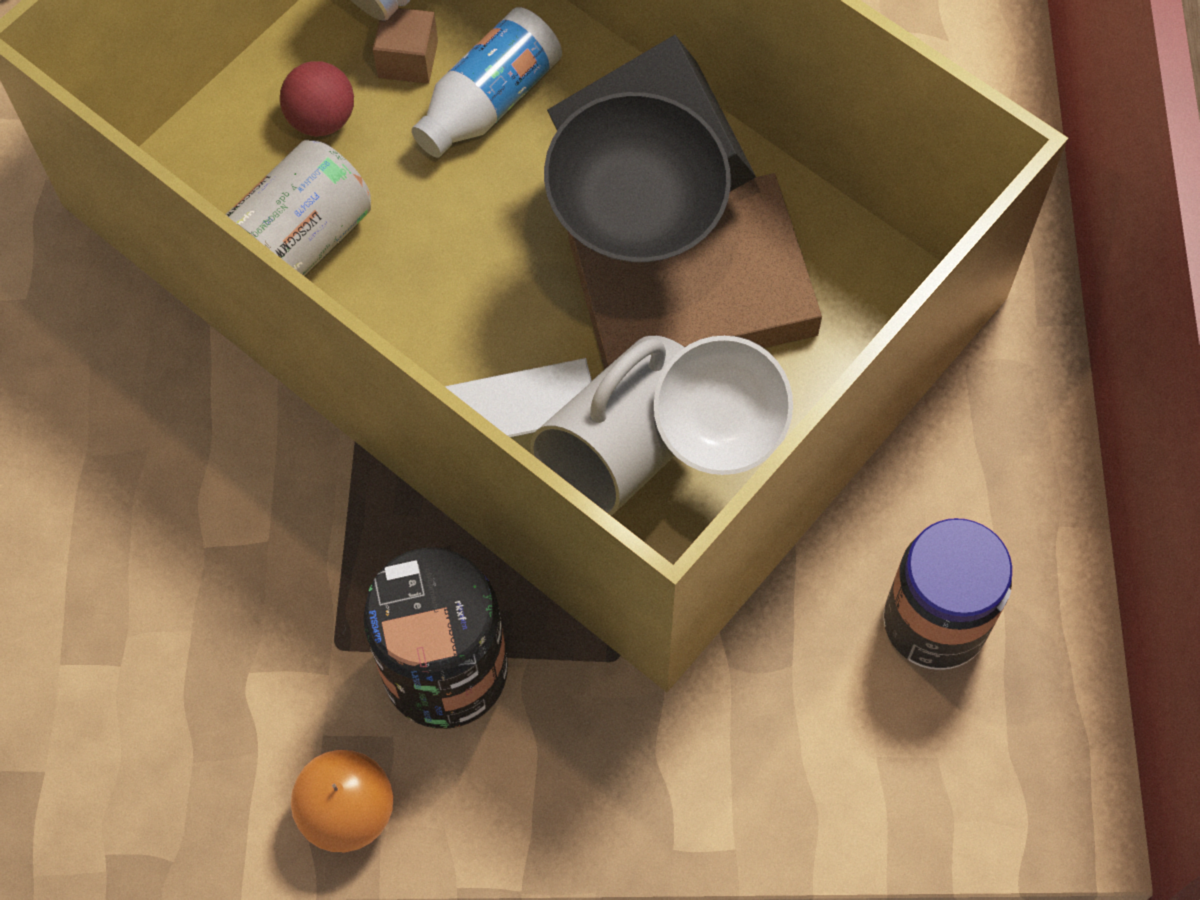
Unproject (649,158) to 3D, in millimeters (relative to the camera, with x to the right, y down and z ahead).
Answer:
(35, -205, 1408)

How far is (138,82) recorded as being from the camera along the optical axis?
149.9cm

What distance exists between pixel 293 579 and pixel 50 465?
0.20 meters

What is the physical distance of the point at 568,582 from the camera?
133.8 centimetres

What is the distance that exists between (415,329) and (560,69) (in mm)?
252

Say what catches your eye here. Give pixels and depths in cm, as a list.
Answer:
- mug [611,428]: 132.3 cm
- bowl [637,177]: 140.3 cm

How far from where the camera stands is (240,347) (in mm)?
1481

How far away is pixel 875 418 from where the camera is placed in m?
1.37

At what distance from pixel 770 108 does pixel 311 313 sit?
0.42 meters

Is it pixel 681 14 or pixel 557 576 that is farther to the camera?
pixel 681 14

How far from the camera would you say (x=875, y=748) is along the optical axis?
1.36 m

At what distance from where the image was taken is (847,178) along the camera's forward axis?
1.51 m

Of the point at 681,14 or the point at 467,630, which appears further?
the point at 681,14

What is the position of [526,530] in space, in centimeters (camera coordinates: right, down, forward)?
(-4.8, 5.3, 131.3)

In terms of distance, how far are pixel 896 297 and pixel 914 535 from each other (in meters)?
0.19

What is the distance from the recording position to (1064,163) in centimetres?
154.4

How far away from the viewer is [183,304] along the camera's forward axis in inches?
59.09

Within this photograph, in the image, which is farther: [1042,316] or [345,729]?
[1042,316]
